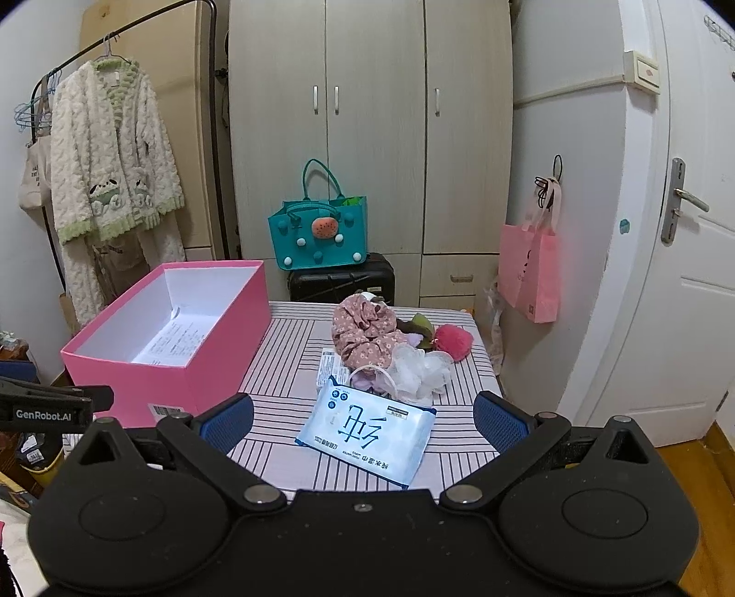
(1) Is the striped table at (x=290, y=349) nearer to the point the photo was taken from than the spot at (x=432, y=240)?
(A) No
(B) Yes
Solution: (B) Yes
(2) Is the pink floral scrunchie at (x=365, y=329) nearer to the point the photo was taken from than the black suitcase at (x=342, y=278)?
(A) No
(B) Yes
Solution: (B) Yes
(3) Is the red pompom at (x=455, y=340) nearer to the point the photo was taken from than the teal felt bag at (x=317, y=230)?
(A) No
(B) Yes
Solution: (B) Yes
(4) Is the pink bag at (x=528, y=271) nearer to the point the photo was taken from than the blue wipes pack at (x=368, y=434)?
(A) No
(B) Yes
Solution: (A) No
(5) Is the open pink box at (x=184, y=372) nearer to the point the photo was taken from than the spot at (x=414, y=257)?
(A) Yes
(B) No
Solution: (A) Yes
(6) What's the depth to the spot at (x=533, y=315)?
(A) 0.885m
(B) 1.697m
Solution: (A) 0.885m
